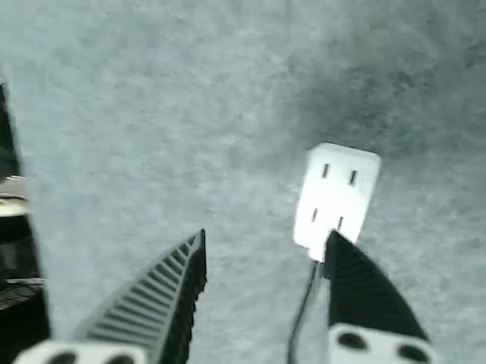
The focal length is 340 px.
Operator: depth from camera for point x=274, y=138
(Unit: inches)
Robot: 6.8 in
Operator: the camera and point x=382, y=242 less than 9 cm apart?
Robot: no
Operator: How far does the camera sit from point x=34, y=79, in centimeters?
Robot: 21.5 cm
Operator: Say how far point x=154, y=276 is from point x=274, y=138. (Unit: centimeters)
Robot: 9.8 cm
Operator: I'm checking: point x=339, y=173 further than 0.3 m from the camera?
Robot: no
